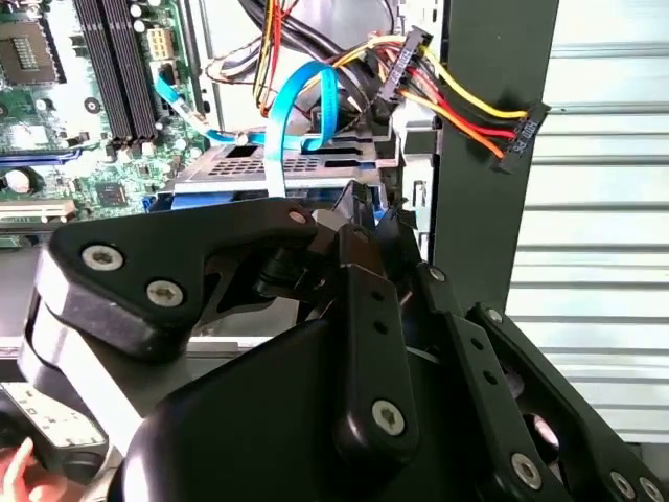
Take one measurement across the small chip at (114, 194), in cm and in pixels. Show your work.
True size ~ 2.4 cm
Endpoints: (97, 194), (124, 194)
Size in the image = 124 - 97 = 27 px
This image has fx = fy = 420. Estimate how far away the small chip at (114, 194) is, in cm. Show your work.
Distance from the camera = focal length * true size / size in the image = 420 * 2.4 / 27 = 37.3 cm
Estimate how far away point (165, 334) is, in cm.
6.7
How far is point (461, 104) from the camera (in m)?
0.145
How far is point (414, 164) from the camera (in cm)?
17.0
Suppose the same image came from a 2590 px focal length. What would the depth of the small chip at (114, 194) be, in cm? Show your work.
Distance from the camera = focal length * true size / size in the image = 2590 * 2.4 / 27 = 230.2 cm
